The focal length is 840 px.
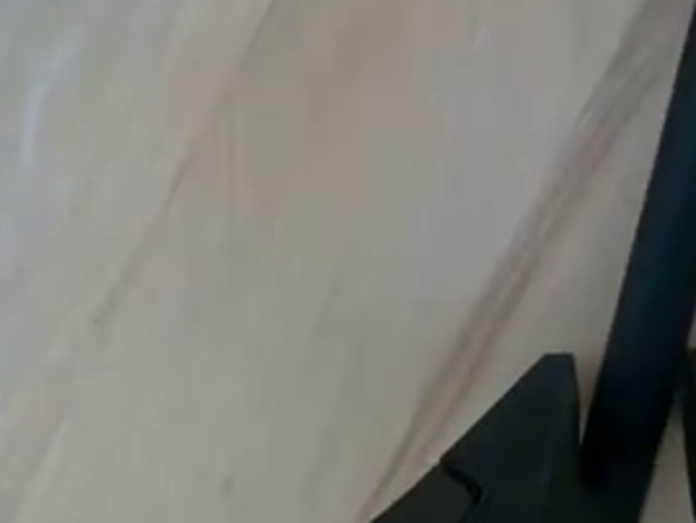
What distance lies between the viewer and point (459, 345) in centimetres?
10.1

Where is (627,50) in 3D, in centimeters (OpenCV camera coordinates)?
(3.1, -2.4, 8.9)

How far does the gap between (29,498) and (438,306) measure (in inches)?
2.61

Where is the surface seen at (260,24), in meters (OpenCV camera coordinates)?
(-0.010, -0.029, 0.108)

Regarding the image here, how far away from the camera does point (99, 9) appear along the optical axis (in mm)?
117

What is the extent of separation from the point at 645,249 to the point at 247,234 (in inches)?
1.98

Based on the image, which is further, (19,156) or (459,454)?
(19,156)

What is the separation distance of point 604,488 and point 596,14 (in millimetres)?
53

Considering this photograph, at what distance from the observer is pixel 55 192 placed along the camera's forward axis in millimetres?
122

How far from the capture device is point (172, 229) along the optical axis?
0.115m

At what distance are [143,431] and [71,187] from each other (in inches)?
1.32

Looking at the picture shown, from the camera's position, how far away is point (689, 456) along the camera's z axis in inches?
3.65

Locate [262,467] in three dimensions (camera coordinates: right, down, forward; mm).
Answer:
(-10, 26, 114)

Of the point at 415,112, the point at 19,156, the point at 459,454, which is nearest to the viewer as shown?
the point at 459,454

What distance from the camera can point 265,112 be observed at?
0.108 meters

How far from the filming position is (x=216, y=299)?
11.4 cm

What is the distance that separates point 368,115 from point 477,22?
17 mm

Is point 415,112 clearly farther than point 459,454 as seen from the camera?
Yes

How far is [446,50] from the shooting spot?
9.8 centimetres

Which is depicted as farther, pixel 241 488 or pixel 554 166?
pixel 241 488

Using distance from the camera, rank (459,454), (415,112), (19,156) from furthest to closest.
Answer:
(19,156) → (415,112) → (459,454)

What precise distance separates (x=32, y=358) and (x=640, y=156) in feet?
0.283

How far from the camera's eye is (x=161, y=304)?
0.117 metres
